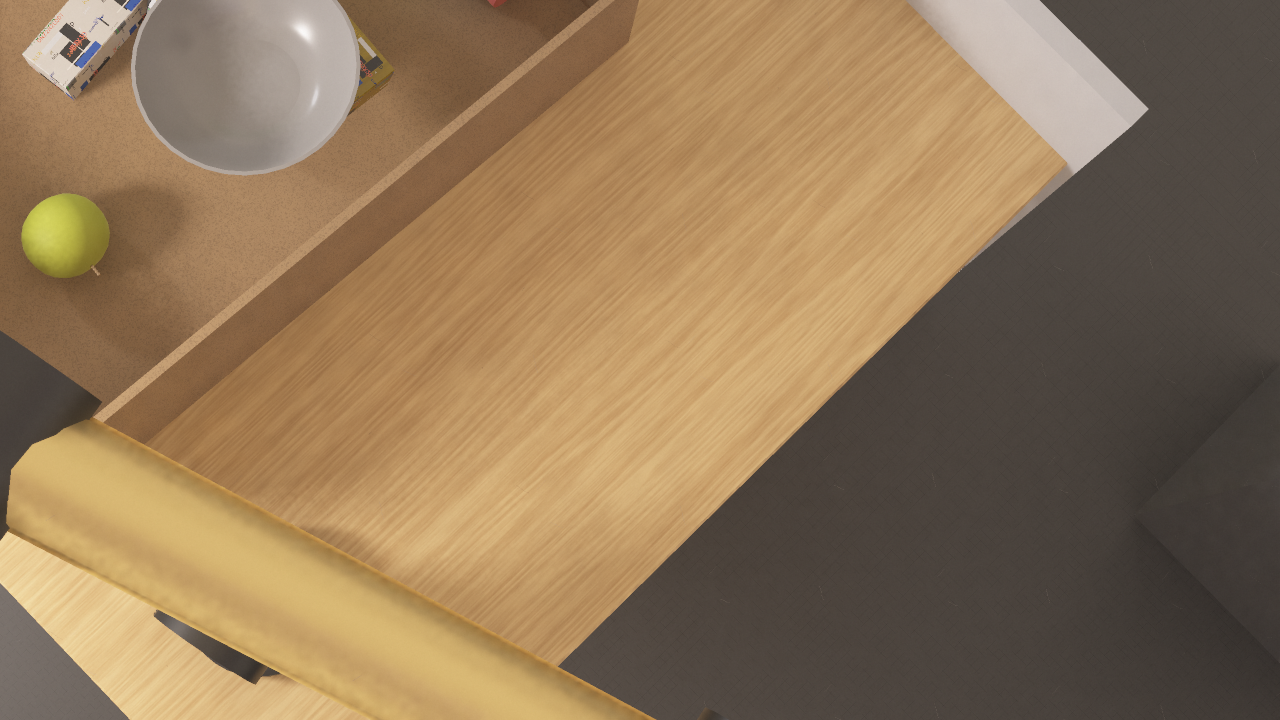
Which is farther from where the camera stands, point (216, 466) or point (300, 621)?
point (216, 466)

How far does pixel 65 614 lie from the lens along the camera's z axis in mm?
1668

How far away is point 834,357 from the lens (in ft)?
5.73

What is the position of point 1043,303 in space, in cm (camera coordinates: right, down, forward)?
(45.5, -6.4, 243.1)

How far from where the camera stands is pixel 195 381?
1637 mm

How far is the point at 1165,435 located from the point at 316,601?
1.56 meters

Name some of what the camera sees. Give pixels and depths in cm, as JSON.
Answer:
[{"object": "bowl", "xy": [245, 79], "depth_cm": 162.2}]

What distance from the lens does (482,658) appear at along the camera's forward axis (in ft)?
3.54

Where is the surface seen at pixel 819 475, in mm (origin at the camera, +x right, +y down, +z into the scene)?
(198, 128, 2381)

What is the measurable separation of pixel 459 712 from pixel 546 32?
82.5 cm

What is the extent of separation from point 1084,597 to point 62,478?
1.58 metres

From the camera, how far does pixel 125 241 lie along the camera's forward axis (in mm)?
1712

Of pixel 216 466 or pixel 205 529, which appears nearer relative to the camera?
pixel 205 529

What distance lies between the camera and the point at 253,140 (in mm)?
1612

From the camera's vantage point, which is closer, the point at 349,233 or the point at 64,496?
the point at 64,496

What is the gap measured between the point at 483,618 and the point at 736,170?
0.42 meters

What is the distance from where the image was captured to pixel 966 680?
7.741 feet

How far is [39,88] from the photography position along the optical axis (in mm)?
1725
